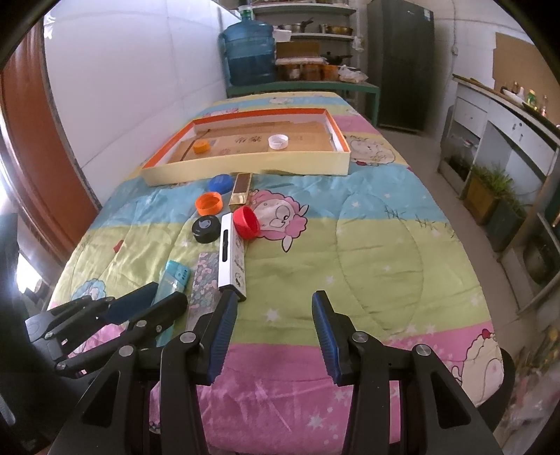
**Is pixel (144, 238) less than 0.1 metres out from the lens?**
No.

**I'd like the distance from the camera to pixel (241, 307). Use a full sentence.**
Looking through the camera, pixel (241, 307) is about 0.156 metres away.

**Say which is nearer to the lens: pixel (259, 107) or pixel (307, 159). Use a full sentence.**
Between pixel (307, 159) and pixel (259, 107), the nearer to the camera turns out to be pixel (307, 159).

